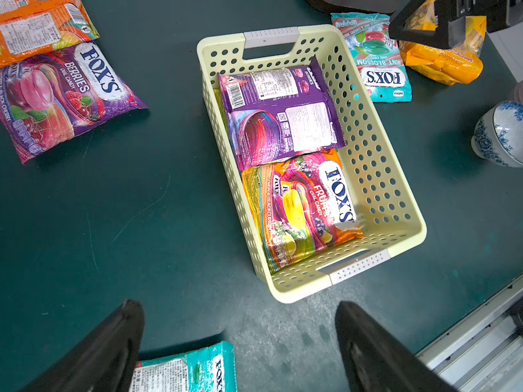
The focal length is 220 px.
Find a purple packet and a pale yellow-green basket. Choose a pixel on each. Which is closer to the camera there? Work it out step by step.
Purple packet: at (57, 94), depth ≈ 26.8 cm
Pale yellow-green basket: at (385, 206), depth ≈ 30.0 cm
Depths: 26.8 < 30.0
Closer to the camera: purple packet
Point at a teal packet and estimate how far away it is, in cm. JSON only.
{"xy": [375, 51], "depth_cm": 39.6}
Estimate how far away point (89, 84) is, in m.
0.279
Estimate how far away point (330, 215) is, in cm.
30.7
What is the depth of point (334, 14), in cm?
40.0
